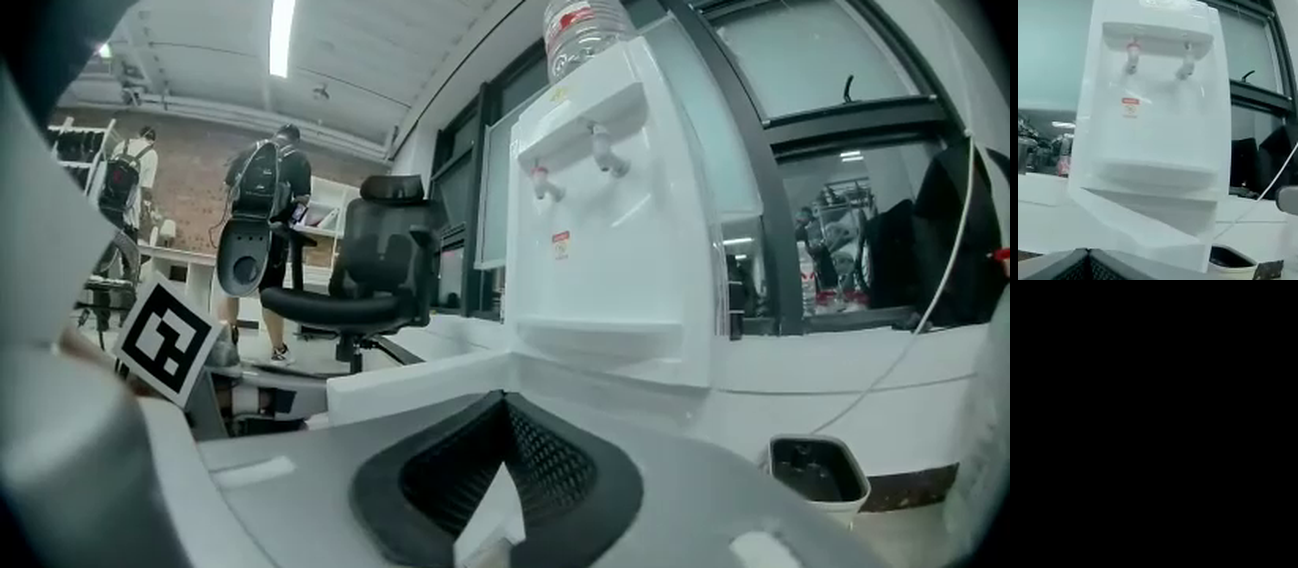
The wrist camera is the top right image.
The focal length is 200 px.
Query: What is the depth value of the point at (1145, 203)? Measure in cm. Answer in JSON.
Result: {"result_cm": 35.9}
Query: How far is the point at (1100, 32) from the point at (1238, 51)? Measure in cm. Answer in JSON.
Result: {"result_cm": 136.1}
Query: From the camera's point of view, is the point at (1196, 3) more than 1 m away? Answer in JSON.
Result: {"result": false}
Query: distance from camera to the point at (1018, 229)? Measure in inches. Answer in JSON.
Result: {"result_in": 20.9}
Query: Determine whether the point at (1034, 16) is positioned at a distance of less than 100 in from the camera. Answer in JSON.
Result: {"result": true}
